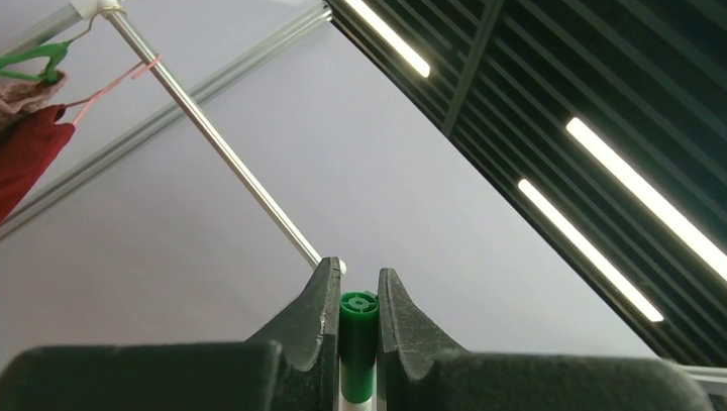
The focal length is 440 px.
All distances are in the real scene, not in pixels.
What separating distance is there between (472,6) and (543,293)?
1.721 metres

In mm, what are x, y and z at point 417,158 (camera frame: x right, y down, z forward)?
(109, -96, 891)

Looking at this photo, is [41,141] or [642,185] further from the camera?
[642,185]

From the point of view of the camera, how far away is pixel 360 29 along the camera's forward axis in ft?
9.965

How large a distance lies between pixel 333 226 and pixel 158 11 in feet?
1.544

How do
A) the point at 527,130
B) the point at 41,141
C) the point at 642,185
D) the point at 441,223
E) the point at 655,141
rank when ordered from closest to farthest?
the point at 41,141
the point at 441,223
the point at 655,141
the point at 642,185
the point at 527,130

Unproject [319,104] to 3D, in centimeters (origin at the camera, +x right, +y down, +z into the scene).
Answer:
(-9.2, -21.1, 92.4)

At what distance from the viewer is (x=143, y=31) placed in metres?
0.728

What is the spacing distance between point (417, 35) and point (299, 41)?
180.5 cm

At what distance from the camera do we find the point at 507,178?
277.3 centimetres

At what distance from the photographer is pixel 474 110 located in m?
2.626

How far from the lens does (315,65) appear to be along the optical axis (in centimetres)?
95.5

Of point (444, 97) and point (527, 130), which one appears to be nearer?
point (527, 130)

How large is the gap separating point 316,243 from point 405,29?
2164 millimetres

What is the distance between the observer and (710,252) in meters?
1.889

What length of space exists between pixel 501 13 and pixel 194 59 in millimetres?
1585

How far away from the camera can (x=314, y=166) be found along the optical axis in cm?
88.0

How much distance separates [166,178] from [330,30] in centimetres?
47.8

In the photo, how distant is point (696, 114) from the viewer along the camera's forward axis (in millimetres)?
1566

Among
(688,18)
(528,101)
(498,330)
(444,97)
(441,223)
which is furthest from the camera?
(444,97)

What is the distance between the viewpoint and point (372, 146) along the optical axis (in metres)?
0.896

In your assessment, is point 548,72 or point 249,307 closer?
point 249,307

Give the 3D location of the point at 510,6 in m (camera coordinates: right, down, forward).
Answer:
(0.651, -0.880, 1.951)
